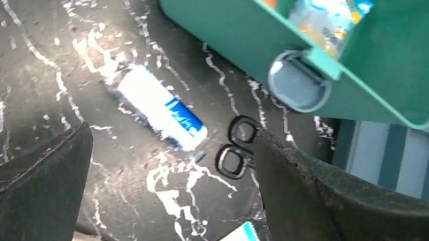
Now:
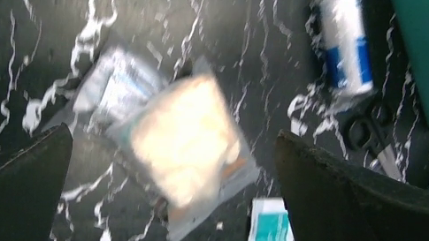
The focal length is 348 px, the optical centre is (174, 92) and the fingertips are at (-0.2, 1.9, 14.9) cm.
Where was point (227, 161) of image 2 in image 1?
out of view
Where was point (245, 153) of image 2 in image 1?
out of view
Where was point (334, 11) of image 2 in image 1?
[133, 88]
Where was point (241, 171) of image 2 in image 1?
out of view
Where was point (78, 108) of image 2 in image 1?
out of view
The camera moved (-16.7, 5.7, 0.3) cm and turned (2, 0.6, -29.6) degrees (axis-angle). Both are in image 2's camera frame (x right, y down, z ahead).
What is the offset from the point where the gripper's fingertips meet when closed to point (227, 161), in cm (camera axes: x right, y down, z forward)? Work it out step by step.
Match in image 1: out of view, so can't triangulate
Depth ~ 27.3 cm
Right of the camera = (x - centre x) * depth / focal length = (227 - 174) * 27.3 / 348 = 4.2 cm
Down from the camera = (y - centre y) * depth / focal length = (161 - 92) * 27.3 / 348 = 5.4 cm
Offset = (right, down, depth) - fingertips = (4.2, 5.4, 27.3) - (-0.2, 1.9, 14.9) = (4.4, 3.5, 12.4) cm
Between the fingers? no
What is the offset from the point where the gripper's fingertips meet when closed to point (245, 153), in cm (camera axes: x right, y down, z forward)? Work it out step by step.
Match in image 1: out of view, so can't triangulate
Depth ~ 28.6 cm
Right of the camera = (x - centre x) * depth / focal length = (245 - 174) * 28.6 / 348 = 5.8 cm
Down from the camera = (y - centre y) * depth / focal length = (153 - 92) * 28.6 / 348 = 5.0 cm
Offset = (right, down, depth) - fingertips = (5.8, 5.0, 28.6) - (-0.2, 1.9, 14.9) = (6.0, 3.1, 13.7) cm
Between the fingers? no
